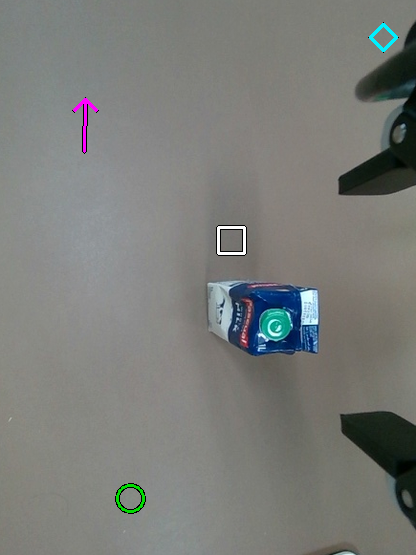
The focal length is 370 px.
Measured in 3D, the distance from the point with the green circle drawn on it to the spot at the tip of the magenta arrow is 59.4 cm.
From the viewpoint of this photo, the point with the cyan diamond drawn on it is 62.9 cm away.
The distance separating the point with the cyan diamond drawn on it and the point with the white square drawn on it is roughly 44.4 cm.
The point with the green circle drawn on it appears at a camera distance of 55.1 cm.
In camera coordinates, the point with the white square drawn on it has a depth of 57.9 cm.
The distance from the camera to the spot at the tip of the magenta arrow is 53.7 cm.
